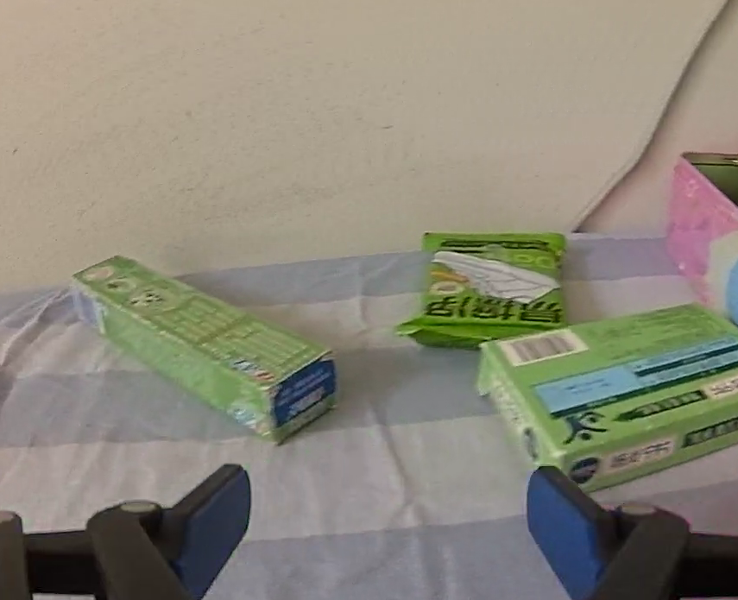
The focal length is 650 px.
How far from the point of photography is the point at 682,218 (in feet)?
1.264

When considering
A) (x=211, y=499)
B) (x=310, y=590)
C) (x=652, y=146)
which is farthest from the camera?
(x=652, y=146)

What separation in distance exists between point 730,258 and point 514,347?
0.469 ft

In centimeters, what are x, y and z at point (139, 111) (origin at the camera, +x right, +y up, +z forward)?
(-14.6, 12.1, 38.1)

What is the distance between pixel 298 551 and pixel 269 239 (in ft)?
0.836

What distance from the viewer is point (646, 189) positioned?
0.439 meters

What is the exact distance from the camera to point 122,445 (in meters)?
0.277

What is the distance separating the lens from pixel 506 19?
0.373 m

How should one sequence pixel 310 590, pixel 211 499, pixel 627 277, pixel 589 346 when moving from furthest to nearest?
1. pixel 627 277
2. pixel 589 346
3. pixel 310 590
4. pixel 211 499

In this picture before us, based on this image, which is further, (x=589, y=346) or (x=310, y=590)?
(x=589, y=346)

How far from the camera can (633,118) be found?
412 millimetres

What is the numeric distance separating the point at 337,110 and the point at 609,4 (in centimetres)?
19.3

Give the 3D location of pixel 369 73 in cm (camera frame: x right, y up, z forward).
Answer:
(0.0, 14.1, 38.5)

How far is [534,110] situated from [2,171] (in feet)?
1.196

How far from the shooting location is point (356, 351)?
33.3 cm

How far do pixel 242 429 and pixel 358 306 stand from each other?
0.384 ft

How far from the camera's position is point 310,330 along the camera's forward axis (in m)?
0.355

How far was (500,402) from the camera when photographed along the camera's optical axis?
0.271m

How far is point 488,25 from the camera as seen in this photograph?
0.374 meters

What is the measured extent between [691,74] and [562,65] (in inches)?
4.02

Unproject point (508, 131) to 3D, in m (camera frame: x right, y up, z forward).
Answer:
(0.092, 0.112, 0.412)
